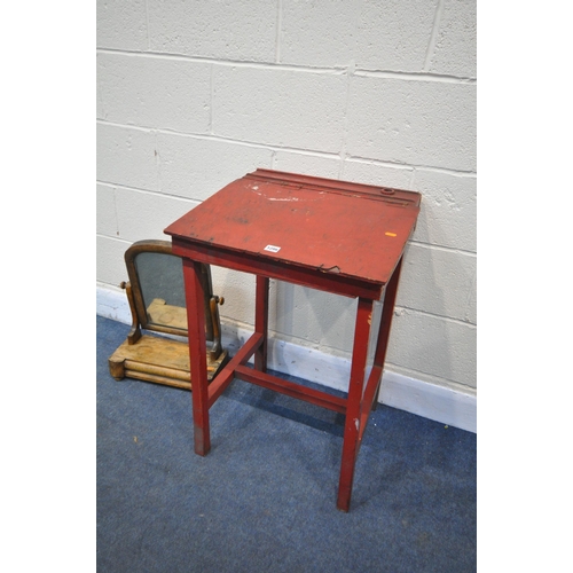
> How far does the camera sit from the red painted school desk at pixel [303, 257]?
approx. 155.6 centimetres
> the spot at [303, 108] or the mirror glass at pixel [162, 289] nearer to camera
the spot at [303, 108]
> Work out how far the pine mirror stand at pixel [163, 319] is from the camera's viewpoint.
approx. 225.8 centimetres
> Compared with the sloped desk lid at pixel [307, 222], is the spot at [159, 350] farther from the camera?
yes
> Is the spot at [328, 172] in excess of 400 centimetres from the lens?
no
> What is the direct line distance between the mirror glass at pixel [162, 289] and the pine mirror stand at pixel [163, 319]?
approx. 10.8 centimetres
